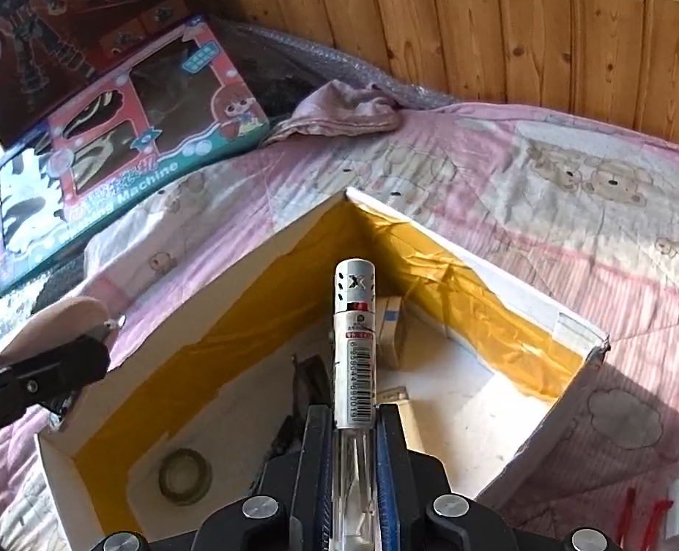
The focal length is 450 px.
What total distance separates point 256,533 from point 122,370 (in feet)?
0.85

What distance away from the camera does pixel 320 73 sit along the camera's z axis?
0.68 metres

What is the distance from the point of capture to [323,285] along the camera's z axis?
38.1cm

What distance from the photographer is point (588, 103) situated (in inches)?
19.63

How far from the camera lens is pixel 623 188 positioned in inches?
17.33

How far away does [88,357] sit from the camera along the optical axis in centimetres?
16.4

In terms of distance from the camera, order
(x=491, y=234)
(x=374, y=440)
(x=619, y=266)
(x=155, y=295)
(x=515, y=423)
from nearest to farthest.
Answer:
(x=374, y=440), (x=515, y=423), (x=619, y=266), (x=491, y=234), (x=155, y=295)

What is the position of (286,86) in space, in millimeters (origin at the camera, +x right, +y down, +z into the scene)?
(-87, -312, 697)

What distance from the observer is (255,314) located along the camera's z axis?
350mm

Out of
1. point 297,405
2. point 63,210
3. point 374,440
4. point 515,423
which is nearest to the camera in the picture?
point 374,440

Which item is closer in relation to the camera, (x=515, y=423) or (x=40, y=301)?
(x=515, y=423)

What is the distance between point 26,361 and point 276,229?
39.8cm

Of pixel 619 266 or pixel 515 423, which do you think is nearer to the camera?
pixel 515 423

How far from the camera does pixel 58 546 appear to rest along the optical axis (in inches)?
12.00

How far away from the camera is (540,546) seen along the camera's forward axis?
0.07 metres

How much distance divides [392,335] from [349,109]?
41.5 centimetres

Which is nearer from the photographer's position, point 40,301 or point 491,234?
point 491,234

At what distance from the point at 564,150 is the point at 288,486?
0.55 m

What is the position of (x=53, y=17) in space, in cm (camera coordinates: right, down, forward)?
(-48.7, -44.9, 56.2)

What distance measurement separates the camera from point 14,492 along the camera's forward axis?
35.1cm

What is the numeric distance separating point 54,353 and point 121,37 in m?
0.71

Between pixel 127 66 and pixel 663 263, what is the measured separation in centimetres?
80.7

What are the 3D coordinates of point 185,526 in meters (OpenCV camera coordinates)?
(-0.125, 0.199, 0.306)
